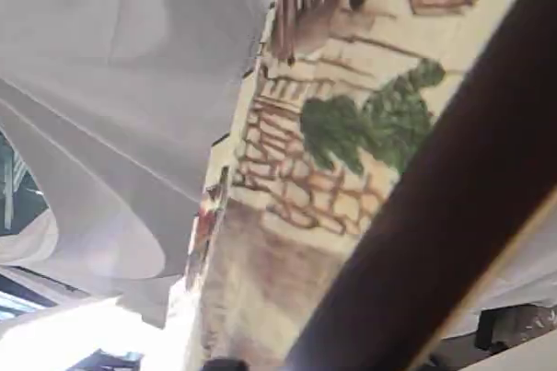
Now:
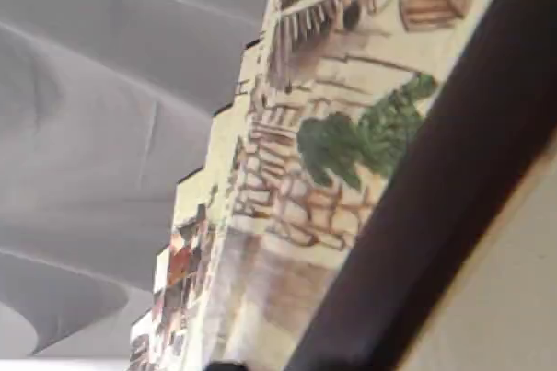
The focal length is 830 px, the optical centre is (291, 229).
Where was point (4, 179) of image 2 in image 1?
[188, 109]
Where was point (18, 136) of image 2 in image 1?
[217, 75]
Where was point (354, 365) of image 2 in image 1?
on the gripper
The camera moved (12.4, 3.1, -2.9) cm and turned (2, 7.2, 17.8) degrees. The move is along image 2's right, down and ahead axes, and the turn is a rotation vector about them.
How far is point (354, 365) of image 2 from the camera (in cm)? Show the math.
Match in image 1: it moves with the camera, so can't triangulate
Depth by eye ≈ 9.5 cm
